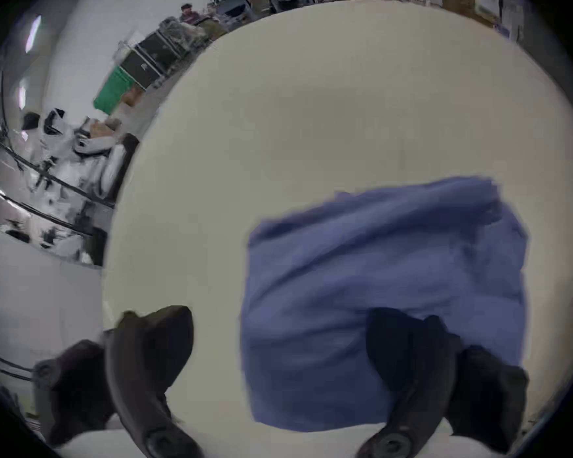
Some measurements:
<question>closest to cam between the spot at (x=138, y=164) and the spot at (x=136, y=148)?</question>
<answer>The spot at (x=138, y=164)</answer>
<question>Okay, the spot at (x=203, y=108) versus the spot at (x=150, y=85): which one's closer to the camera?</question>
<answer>The spot at (x=203, y=108)</answer>
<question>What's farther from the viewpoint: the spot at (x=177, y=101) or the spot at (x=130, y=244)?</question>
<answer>The spot at (x=177, y=101)</answer>
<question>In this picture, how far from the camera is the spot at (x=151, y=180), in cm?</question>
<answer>~34.9 centimetres</answer>
